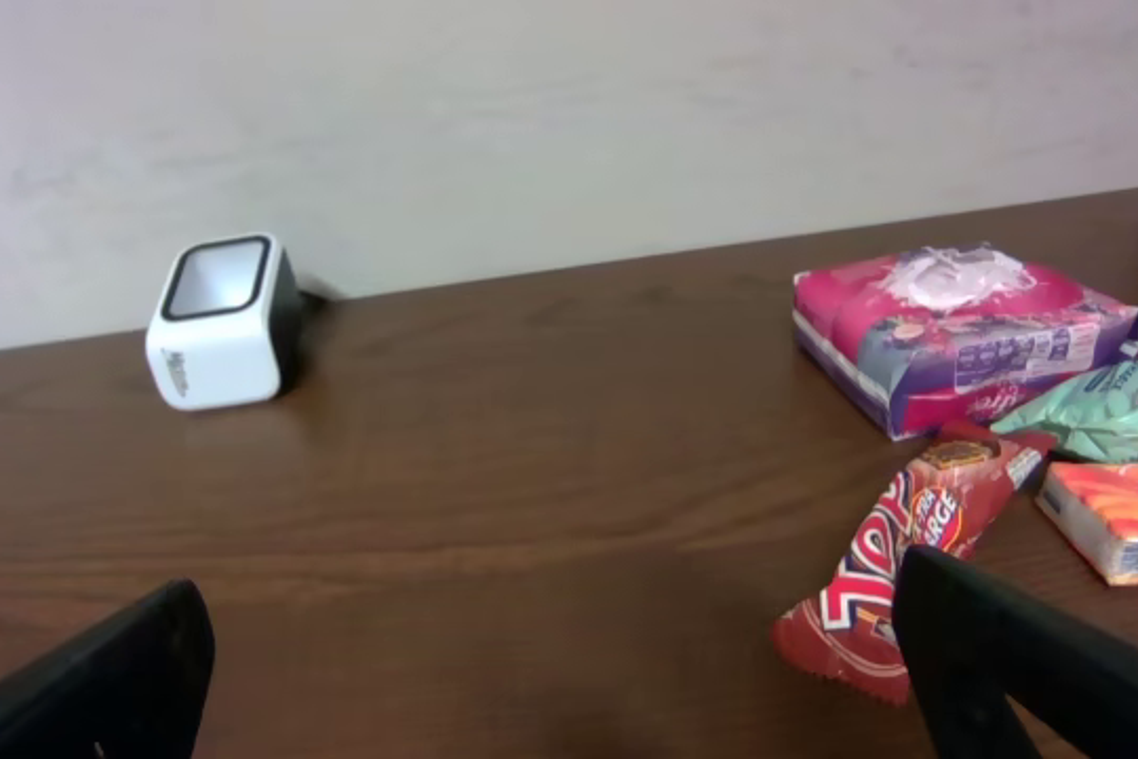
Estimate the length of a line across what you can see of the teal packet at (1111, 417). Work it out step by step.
Real size: about 4.6 cm
Edge pixels: (1096, 369), (1126, 462)
Apparent size = sqrt((1126 - 1096)^2 + (462 - 369)^2) = 98 px
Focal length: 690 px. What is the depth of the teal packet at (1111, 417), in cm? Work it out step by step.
Depth = focal length * real size / apparent size = 690 * 4.6 / 98 = 32.4 cm
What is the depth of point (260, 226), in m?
0.575
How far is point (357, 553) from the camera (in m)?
0.346
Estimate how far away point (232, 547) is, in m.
0.363
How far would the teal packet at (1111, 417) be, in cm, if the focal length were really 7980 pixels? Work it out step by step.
Depth = focal length * real size / apparent size = 7980 * 4.6 / 98 = 374.6 cm
